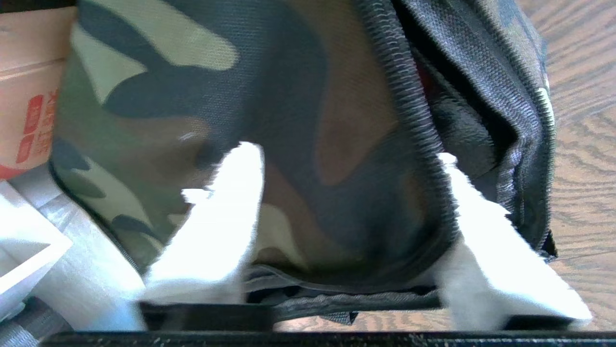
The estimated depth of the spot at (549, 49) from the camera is 219 millimeters.
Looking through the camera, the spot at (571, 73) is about 220 millimeters away.
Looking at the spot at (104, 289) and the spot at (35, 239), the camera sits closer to the spot at (35, 239).
